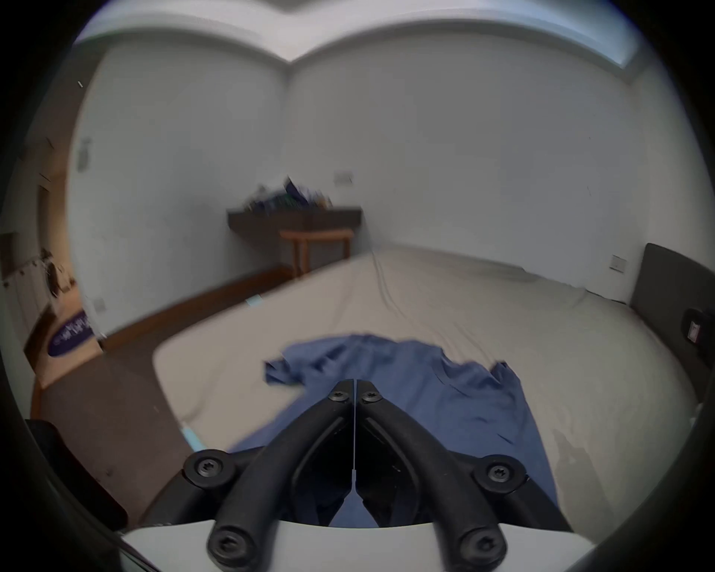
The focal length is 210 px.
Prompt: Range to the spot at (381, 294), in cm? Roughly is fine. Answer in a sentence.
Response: From where the picture was taken, the spot at (381, 294) is about 69 cm away.

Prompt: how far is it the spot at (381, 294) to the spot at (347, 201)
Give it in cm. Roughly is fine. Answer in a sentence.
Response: The spot at (347, 201) lies at a distance from the spot at (381, 294) of about 116 cm.

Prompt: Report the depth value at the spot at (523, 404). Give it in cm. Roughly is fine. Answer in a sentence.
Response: The distance between the lens and the spot at (523, 404) is 27 cm.

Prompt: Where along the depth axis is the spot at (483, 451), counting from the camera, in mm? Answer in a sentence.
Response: The spot at (483, 451) has a depth from the camera of 213 mm.

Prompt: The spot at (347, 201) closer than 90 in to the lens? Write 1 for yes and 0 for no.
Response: 1

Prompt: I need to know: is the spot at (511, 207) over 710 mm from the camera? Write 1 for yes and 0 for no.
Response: 1

